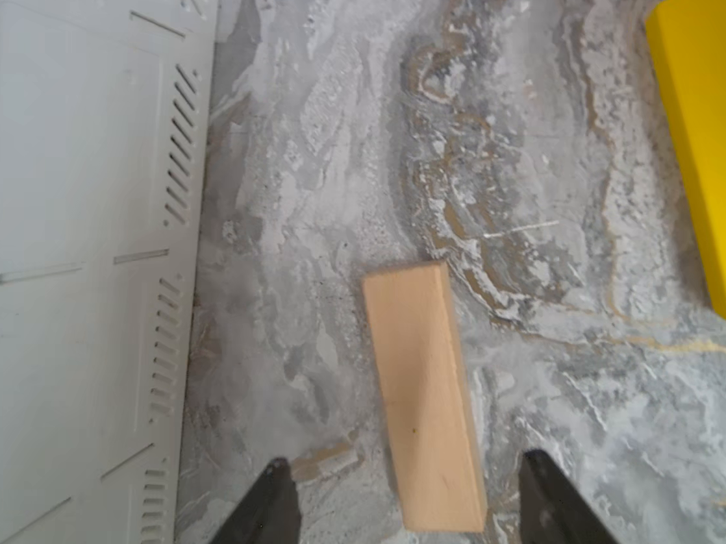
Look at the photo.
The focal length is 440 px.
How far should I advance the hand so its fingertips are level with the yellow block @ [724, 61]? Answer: 2.7 in
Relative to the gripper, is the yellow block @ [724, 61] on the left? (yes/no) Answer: no
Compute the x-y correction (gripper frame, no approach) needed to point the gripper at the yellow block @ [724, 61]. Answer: right: 3.6 in, up: 2.8 in
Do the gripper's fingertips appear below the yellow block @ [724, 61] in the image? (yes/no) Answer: yes
